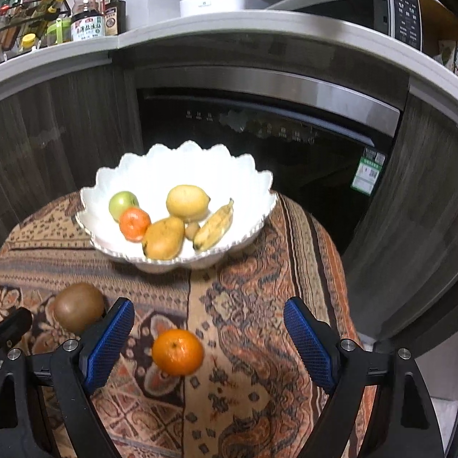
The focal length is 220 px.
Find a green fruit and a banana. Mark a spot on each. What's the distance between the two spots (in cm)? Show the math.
Green fruit: pixel (124, 199), depth: about 30.8 cm
Banana: pixel (218, 223), depth: about 28.9 cm
Gap across the image: about 14.2 cm
Depth gap = 30.8 - 28.9 = 1.9 cm
Straight-line distance = sqrt(gap across the image^2 + depth gap^2) = sqrt(14.2^2 + 1.9^2) = 14.3 cm
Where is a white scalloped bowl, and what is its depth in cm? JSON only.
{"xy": [226, 176], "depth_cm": 37.1}
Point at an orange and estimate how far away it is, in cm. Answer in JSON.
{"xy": [176, 351], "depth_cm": 17.6}
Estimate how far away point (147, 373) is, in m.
0.189
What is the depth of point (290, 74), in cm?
28.0
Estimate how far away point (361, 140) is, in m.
0.284
